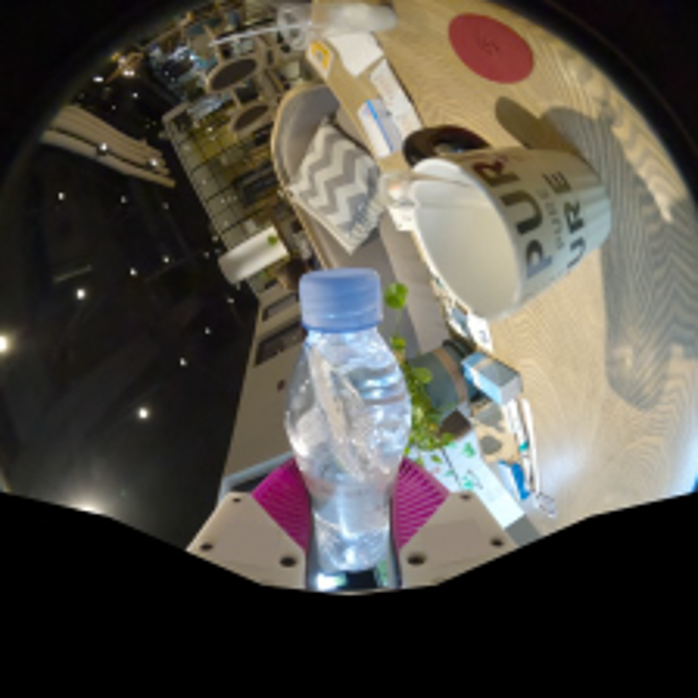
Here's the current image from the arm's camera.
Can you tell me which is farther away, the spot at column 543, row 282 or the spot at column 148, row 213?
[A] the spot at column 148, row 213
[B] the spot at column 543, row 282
[A]

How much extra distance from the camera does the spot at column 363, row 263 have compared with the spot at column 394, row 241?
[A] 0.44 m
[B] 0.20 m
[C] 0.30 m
[B]

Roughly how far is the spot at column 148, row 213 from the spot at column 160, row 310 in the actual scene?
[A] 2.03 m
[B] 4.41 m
[A]

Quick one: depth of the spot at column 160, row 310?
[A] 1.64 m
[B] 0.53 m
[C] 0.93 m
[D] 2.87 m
[D]

